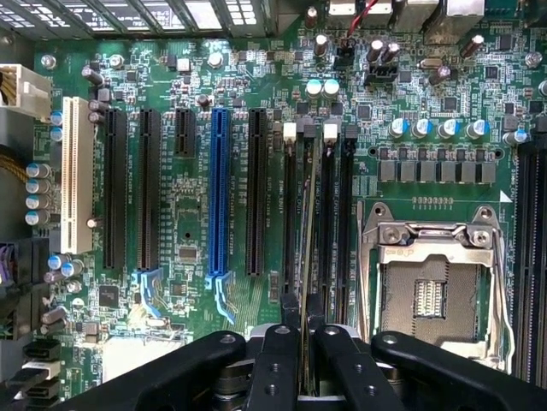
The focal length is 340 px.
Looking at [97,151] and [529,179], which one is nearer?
[529,179]

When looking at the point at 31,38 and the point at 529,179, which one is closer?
the point at 529,179

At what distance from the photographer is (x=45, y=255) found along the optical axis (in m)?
0.19

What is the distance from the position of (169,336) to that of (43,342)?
0.08 m

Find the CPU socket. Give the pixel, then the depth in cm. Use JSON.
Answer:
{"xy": [432, 283], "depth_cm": 18.0}

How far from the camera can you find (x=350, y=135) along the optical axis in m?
0.17

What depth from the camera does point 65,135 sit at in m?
0.18

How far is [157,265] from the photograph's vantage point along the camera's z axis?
0.19 m

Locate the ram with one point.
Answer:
[307, 223]

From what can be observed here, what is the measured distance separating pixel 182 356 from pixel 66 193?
0.443 ft

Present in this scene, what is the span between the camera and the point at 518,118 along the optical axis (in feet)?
0.58

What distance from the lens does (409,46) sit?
0.18 metres

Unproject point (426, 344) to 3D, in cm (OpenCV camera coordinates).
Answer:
(4.6, 4.1, 10.0)

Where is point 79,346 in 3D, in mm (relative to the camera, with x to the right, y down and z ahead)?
(-115, 82, 199)

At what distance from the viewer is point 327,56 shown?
185 millimetres

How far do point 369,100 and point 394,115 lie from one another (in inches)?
0.62

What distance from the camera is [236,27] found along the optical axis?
0.18 meters

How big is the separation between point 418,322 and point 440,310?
0.01 meters
